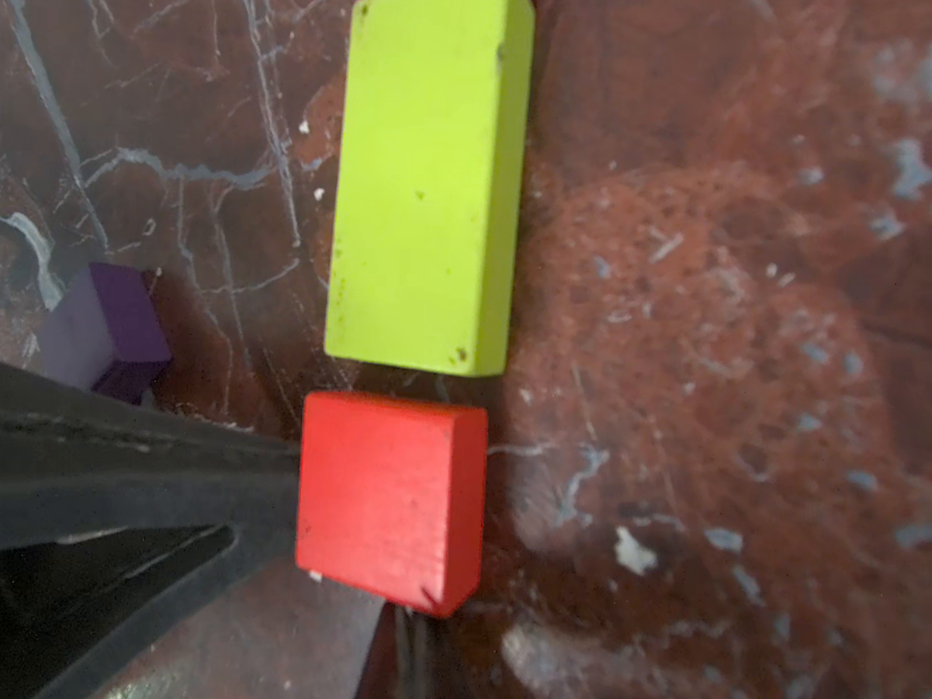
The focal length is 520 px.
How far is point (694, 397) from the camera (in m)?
0.08
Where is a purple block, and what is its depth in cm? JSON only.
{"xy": [101, 338], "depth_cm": 12.9}
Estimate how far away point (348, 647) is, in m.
0.11
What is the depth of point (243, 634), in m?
0.12
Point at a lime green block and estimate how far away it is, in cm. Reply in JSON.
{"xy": [442, 37], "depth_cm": 8.4}
